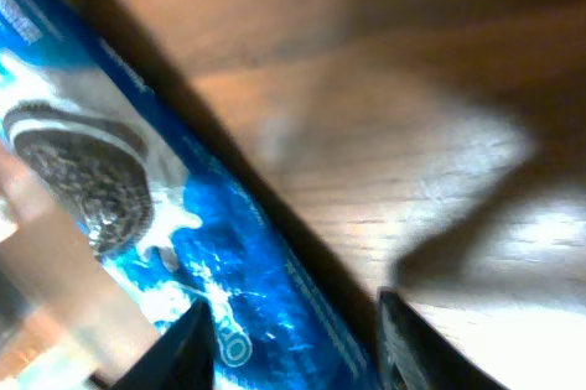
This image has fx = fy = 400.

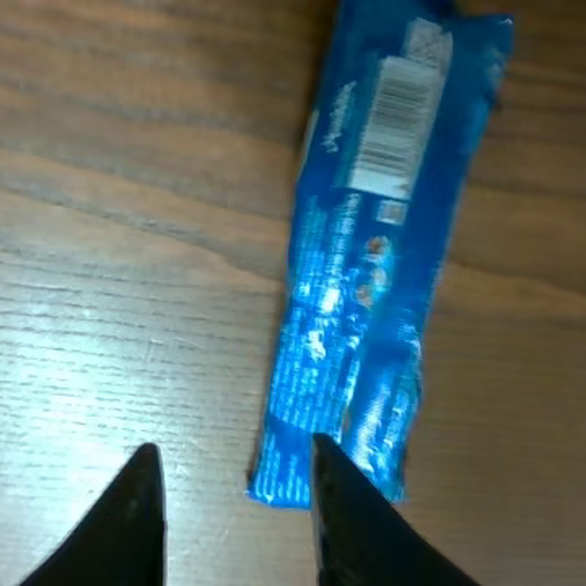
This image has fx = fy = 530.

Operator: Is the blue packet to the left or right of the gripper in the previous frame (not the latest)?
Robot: Left.
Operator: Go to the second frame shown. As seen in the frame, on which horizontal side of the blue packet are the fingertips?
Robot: Left.
